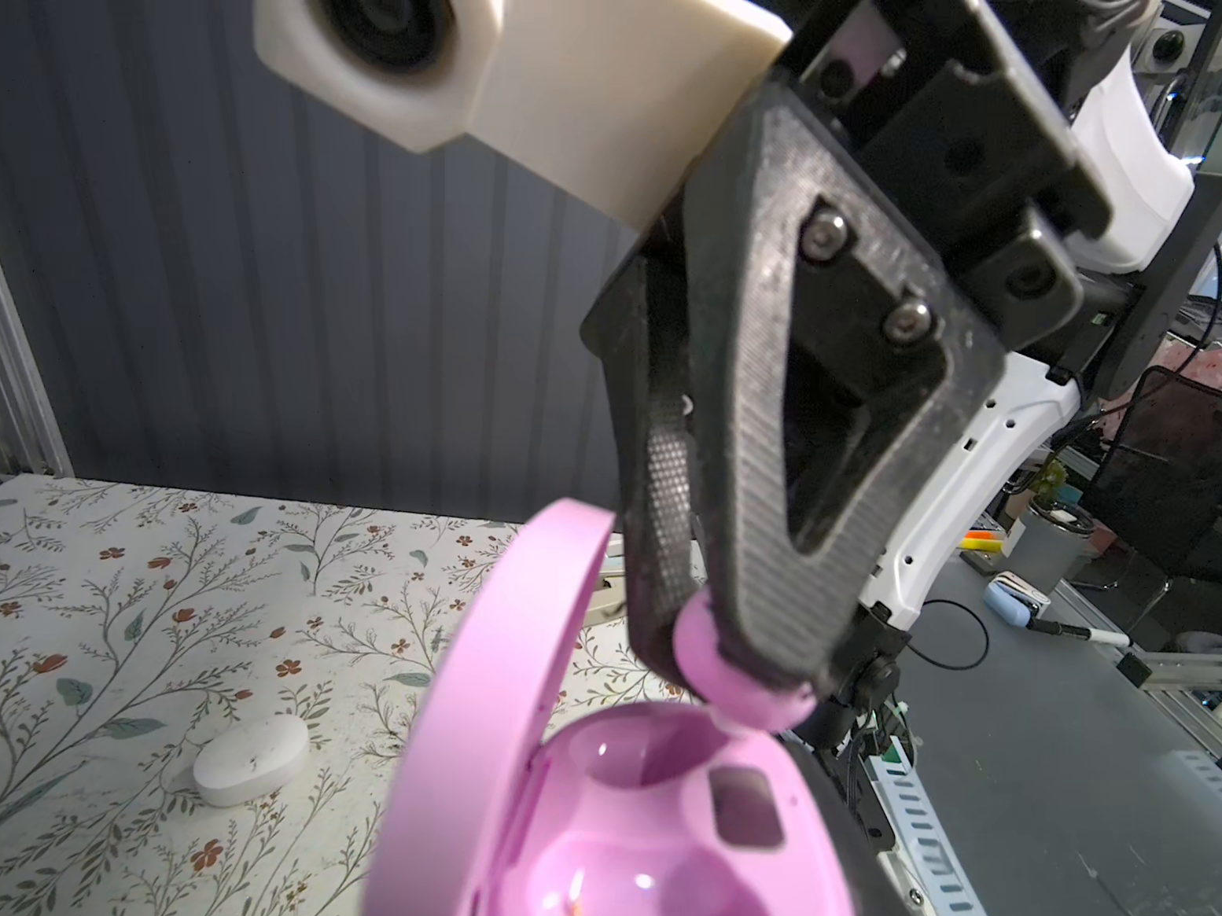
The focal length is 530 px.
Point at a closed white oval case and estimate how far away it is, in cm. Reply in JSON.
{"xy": [252, 760], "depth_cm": 33.2}
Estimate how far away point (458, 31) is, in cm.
7.7
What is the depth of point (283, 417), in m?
0.588
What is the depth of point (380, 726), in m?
0.396
